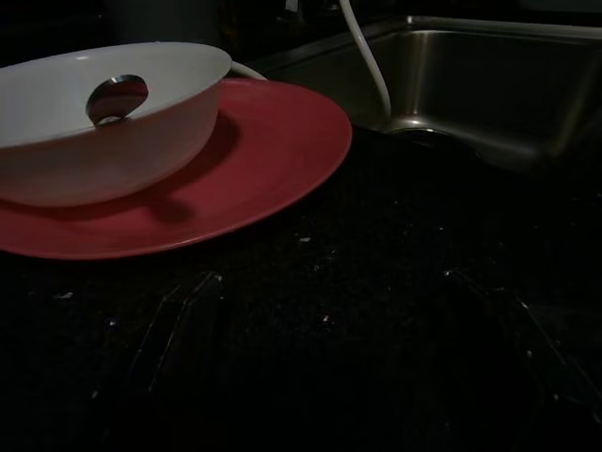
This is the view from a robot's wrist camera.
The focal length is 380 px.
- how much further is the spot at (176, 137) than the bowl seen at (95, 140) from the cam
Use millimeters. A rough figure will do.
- Approximately 27 mm.
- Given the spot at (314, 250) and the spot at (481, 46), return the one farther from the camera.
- The farther one is the spot at (481, 46).
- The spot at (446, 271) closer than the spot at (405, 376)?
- nope
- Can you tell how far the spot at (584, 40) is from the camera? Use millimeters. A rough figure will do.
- It's about 508 mm away.
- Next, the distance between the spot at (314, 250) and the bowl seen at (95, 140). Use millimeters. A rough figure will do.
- Somewhere around 87 mm.
